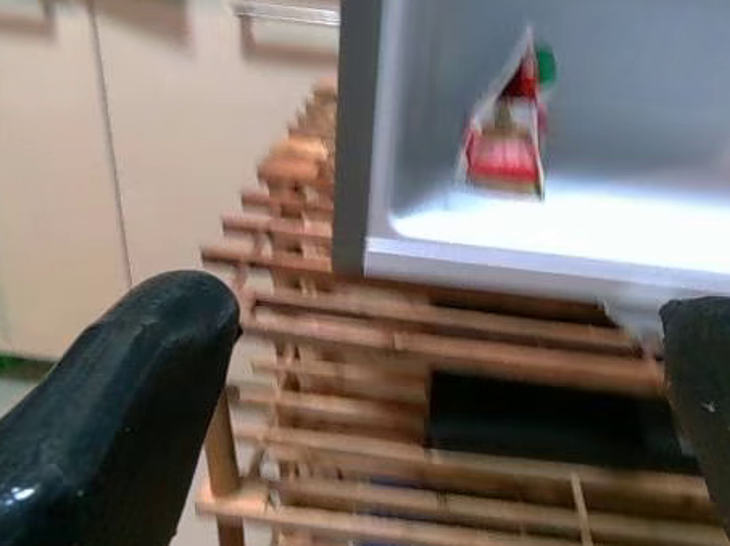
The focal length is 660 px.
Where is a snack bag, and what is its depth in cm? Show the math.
Location: (500, 160)
Opposite edges: (498, 189), (527, 30)
Apparent size = √((527 - 498)² + (189 - 30)²) = 162 px
Physical size ≈ 11.0 cm
Depth = focal length × physical size / apparent size = 660 × 11.0 / 162 = 44.8 cm
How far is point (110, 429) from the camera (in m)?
0.063
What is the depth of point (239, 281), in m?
0.439
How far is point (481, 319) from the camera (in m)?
0.411
